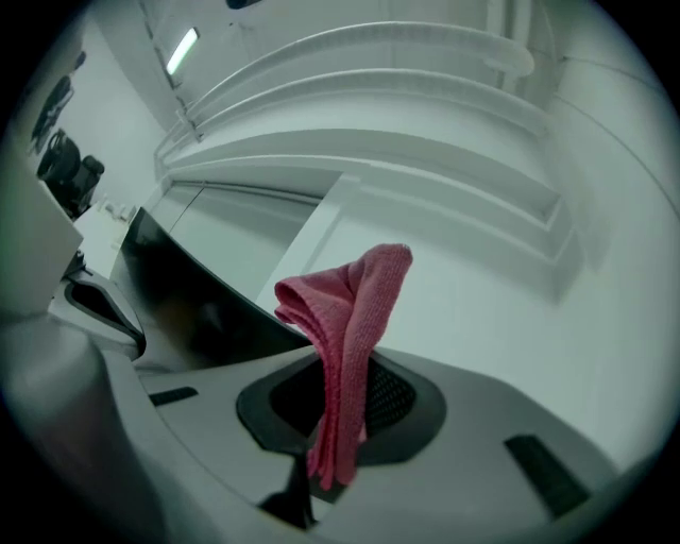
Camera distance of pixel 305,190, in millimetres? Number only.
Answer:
868
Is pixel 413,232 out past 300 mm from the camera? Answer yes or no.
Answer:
yes
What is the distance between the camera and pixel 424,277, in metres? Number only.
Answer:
0.442
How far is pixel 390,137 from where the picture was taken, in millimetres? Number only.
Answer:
576
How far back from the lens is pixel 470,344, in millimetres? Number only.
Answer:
344
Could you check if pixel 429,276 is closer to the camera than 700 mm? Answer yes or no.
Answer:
yes
